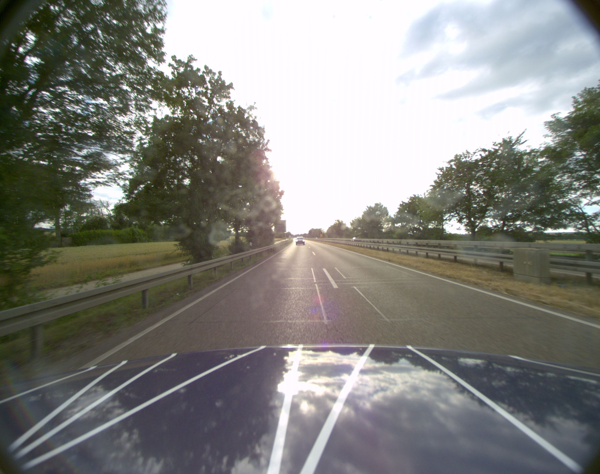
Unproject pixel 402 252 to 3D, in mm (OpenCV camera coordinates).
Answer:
(8969, 1194, 18684)

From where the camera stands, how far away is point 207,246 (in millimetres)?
12500

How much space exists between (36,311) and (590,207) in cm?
3132

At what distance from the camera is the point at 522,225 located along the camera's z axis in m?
23.1

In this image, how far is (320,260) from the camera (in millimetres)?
14988

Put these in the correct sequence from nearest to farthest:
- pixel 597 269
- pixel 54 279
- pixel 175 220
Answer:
1. pixel 597 269
2. pixel 175 220
3. pixel 54 279

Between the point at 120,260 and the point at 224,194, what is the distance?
11.2m

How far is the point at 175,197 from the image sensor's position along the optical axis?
10.6 meters

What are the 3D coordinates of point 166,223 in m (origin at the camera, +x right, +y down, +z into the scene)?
(-6.46, -0.78, 10.10)

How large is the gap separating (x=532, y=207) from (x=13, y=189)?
33.5m

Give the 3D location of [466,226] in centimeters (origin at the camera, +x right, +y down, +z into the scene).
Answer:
(2024, -153, 2580)

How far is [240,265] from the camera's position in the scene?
41.2 ft

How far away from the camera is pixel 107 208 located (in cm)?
5794

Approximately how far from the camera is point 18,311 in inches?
186

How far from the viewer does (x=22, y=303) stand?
505cm

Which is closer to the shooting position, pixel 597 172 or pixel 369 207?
pixel 597 172

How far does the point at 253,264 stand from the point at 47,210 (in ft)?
29.0

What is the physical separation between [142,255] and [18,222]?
1661 cm

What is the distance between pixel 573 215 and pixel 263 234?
29.1m

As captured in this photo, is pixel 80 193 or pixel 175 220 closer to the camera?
pixel 80 193

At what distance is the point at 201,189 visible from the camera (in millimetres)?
11923

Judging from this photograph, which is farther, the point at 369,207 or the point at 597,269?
the point at 369,207

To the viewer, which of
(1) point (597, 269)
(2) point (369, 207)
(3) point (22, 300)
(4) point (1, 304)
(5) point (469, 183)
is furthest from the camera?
(2) point (369, 207)
